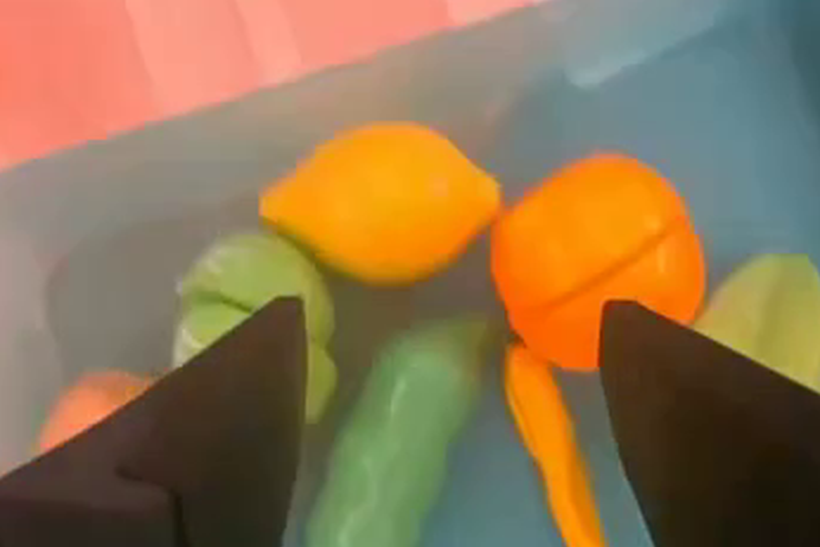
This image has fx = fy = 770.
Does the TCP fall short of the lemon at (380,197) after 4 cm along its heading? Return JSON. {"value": true}
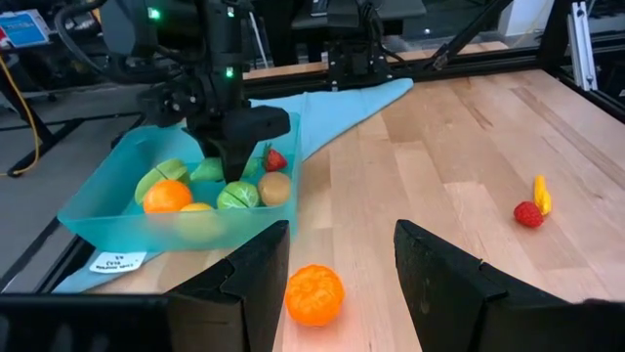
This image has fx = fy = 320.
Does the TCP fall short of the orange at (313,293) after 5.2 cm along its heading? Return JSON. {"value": true}
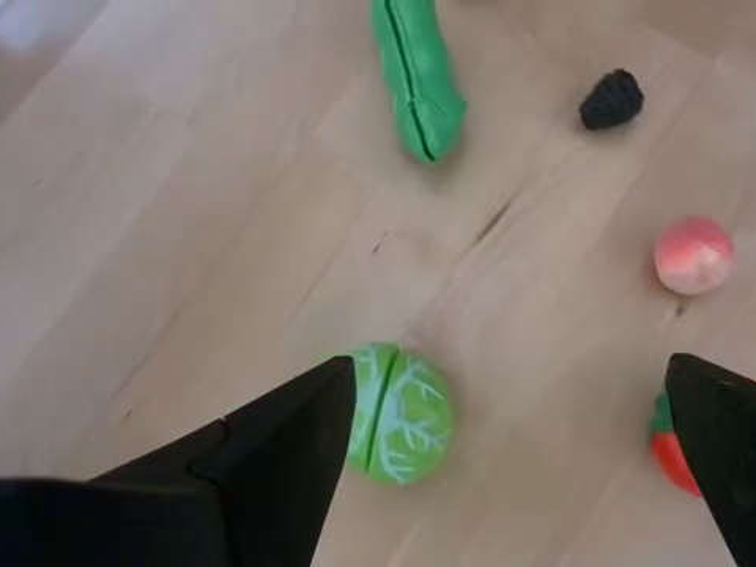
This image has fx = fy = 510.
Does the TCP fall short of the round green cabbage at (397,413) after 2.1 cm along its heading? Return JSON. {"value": true}
